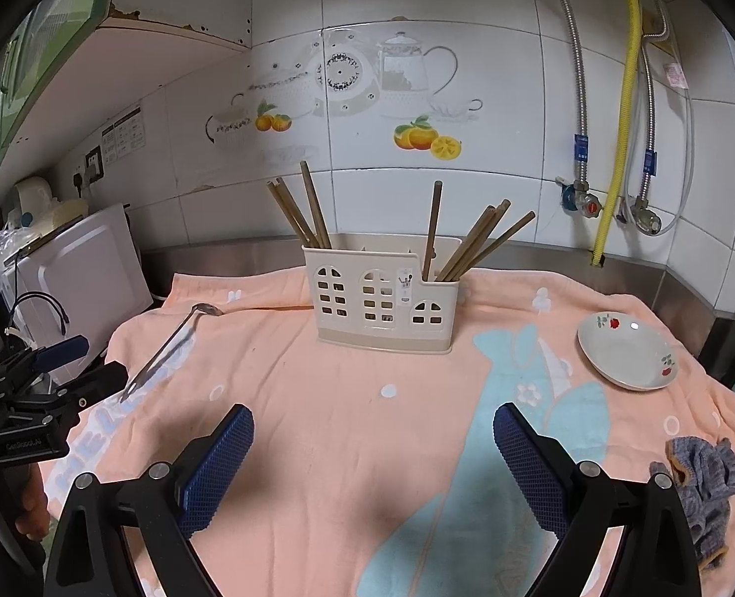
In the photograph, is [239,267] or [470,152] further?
[239,267]

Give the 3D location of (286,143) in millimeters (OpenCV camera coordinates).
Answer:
(-131, -254, 441)

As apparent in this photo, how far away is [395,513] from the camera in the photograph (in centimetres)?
21.6

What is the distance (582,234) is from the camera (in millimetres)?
419

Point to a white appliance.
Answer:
[83, 276]

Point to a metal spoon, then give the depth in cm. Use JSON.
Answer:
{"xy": [162, 348], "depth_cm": 40.7}

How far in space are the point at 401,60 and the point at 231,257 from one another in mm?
446

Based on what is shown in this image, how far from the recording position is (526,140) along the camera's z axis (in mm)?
372

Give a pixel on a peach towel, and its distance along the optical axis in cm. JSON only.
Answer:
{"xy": [346, 421], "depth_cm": 31.1}

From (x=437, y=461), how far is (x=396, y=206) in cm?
36.7

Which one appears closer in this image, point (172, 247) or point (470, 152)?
point (470, 152)

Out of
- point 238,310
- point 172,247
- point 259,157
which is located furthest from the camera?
point 172,247

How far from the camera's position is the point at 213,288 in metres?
0.561

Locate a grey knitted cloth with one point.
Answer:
(704,482)

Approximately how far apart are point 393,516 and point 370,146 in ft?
1.538

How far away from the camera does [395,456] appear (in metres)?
0.270

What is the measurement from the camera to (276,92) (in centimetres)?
39.7

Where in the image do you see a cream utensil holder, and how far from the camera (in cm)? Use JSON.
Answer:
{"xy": [383, 298], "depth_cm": 37.4}

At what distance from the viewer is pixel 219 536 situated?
187 millimetres

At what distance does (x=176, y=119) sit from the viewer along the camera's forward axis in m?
0.429

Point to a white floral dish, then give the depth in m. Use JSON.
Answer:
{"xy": [625, 351], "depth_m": 0.346}

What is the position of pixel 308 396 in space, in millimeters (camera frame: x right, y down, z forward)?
(-70, 115, 346)

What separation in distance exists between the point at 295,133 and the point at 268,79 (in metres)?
0.115
